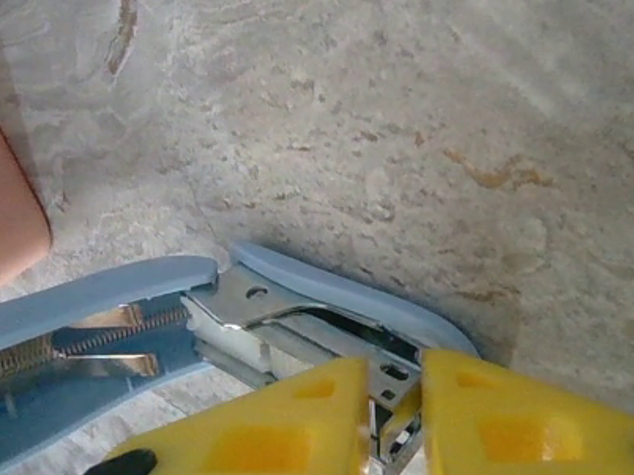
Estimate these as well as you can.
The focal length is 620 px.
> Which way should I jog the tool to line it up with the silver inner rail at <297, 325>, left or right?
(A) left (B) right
(A) left
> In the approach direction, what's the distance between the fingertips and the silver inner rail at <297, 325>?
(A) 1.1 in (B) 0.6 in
(B) 0.6 in
